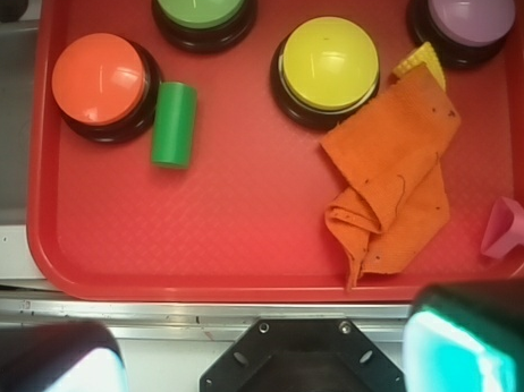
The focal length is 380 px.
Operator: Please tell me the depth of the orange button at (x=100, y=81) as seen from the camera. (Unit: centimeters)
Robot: About 26.7cm from the camera.
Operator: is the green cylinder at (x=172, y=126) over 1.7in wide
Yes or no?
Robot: No
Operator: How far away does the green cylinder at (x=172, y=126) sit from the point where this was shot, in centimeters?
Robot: Its depth is about 27.1cm.
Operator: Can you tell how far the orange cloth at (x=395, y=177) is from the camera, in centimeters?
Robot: 26.9cm.
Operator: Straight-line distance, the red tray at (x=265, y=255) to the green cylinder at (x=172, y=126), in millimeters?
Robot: The distance is about 119mm.
